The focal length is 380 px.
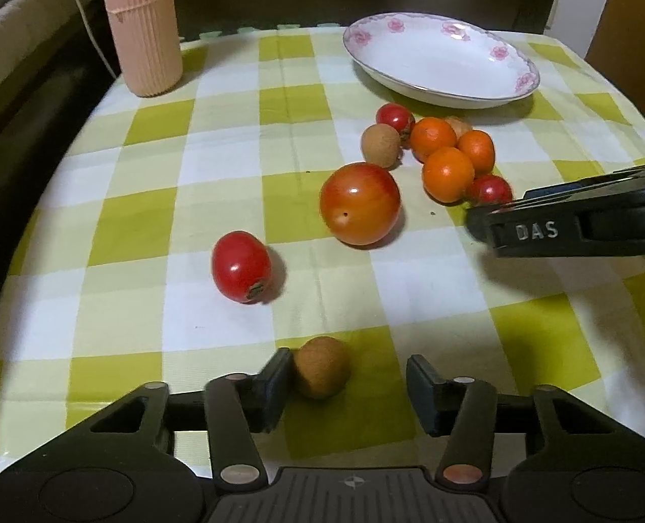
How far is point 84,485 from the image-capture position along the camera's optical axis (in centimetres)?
4.9

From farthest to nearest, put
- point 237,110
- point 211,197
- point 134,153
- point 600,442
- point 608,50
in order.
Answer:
point 608,50, point 237,110, point 134,153, point 211,197, point 600,442

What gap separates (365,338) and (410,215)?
0.09 metres

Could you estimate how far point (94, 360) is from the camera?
165mm

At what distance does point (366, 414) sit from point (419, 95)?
232mm

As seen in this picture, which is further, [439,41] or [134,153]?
[439,41]

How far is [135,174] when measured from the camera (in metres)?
0.24

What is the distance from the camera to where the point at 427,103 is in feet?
0.97

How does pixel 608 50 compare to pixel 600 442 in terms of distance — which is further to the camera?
pixel 608 50

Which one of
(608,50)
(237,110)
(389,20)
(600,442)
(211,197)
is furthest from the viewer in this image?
(608,50)

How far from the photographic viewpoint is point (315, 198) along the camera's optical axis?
0.760 ft

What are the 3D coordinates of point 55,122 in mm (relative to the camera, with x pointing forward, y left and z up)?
(267, 249, 129)

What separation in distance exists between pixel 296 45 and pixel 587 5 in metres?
0.89

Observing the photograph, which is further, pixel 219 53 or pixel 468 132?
pixel 219 53

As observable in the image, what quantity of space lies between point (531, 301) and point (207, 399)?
18.0cm

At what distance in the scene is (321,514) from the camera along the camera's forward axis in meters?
0.05

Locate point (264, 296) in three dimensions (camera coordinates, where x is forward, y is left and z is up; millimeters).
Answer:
(191, 30, -18)

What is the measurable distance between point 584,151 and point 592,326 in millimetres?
185

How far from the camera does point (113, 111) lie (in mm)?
294

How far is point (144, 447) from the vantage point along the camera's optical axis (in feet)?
0.21

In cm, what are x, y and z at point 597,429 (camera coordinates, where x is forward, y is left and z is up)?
(6.3, -6.3, -3.9)

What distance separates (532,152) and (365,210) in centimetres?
18.2

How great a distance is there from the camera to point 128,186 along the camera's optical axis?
0.24m
